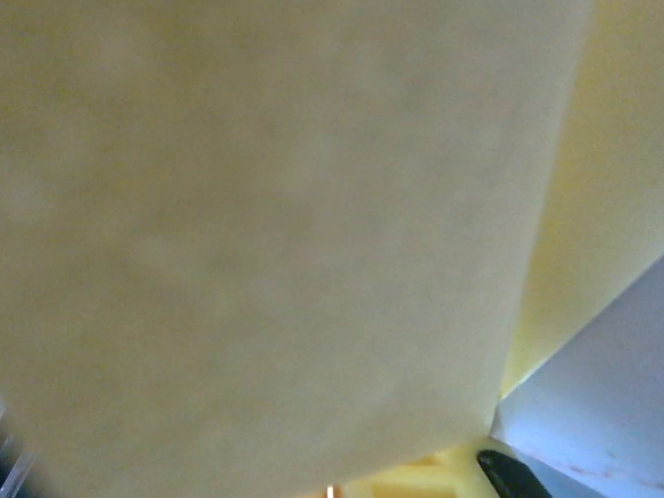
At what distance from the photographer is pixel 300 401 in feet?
0.19

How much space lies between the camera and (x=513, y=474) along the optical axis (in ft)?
0.19

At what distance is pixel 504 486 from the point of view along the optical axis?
0.185ft

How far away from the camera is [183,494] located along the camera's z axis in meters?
0.06

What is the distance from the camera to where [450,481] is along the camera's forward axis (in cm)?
5.9

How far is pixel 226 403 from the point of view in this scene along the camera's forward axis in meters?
0.06

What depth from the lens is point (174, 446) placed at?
0.185 ft
